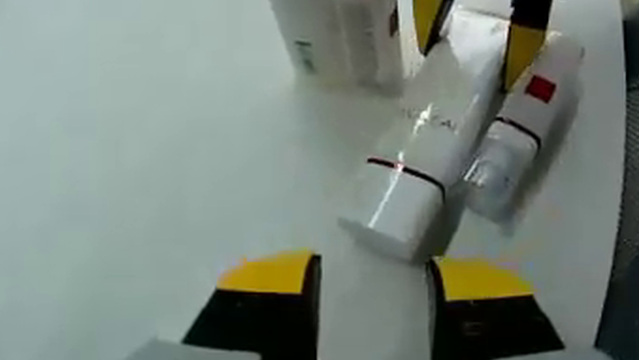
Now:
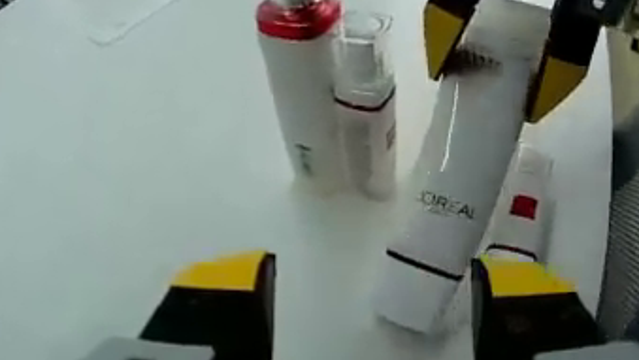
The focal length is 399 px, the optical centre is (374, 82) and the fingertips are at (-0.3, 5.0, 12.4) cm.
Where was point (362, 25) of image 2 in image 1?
out of view
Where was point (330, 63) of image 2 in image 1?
out of view
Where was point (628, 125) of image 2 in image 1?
[636, 15]
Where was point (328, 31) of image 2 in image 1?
out of view
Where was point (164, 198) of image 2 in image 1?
[168, 123]
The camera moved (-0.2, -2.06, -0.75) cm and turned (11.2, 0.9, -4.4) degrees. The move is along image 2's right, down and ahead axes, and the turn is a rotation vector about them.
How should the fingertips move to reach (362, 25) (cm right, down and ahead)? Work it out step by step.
Match in image 1: out of view, so can't triangulate
Estimated depth ≈ 19.0 cm
Right of the camera = (x - centre x) * depth / focal length = (362 - 374) * 19.0 / 399 = -0.6 cm
Down from the camera = (y - centre y) * depth / focal length = (25 - 82) * 19.0 / 399 = -2.7 cm
Offset = (right, down, depth) - fingertips = (-0.6, -2.7, 19.0) - (-0.3, 5.0, 12.4) = (-0.3, -7.7, 6.6) cm
Between the fingers? no
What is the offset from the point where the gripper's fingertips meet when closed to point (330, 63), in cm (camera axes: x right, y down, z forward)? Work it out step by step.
Match in image 1: out of view, so can't triangulate
Estimated depth ≈ 20.0 cm
Right of the camera = (x - centre x) * depth / focal length = (330 - 374) * 20.0 / 399 = -2.2 cm
Down from the camera = (y - centre y) * depth / focal length = (63 - 82) * 20.0 / 399 = -1.0 cm
Offset = (right, down, depth) - fingertips = (-2.2, -1.0, 20.0) - (-0.3, 5.0, 12.4) = (-1.9, -6.0, 7.6) cm
Between the fingers? no
